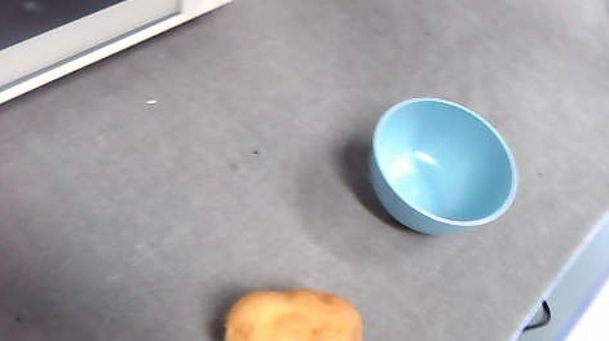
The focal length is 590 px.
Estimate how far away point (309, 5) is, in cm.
58.2
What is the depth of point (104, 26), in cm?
45.0
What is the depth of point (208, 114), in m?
0.492
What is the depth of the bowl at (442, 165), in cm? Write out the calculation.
Actual size ≈ 12.0 cm
Edges: (369, 166), (515, 166)
Size in the image = 515 − 369 = 146 px
Depth = focal length × actual size ÷ size in the image = 590 × 12.0 ÷ 146 = 48.5 cm
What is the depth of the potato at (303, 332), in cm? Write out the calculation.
Actual size ≈ 9.2 cm
Edges: (223, 337), (362, 329)
Size in the image = √((362 − 223)² + (337 − 329)²) = 139 px
Depth = focal length × actual size ÷ size in the image = 590 × 9.2 ÷ 139 = 39.1 cm
